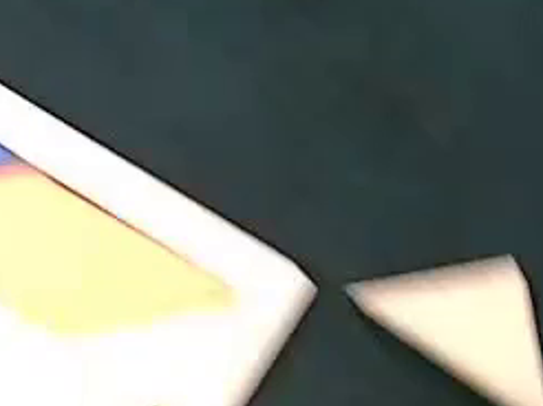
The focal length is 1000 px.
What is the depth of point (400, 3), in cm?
21.3
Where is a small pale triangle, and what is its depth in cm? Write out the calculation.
Position in the image: (469, 332)
Endpoints: (446, 370), (519, 267)
Apparent size = √((519 − 446)² + (370 − 267)²) = 126 px
Physical size ≈ 2.7 cm
Depth = focal length × physical size ÷ apparent size = 1000 × 2.7 ÷ 126 = 21.4 cm
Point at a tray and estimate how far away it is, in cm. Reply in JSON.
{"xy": [27, 126], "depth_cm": 19.9}
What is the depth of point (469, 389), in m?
0.209
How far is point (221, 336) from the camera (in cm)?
20.1
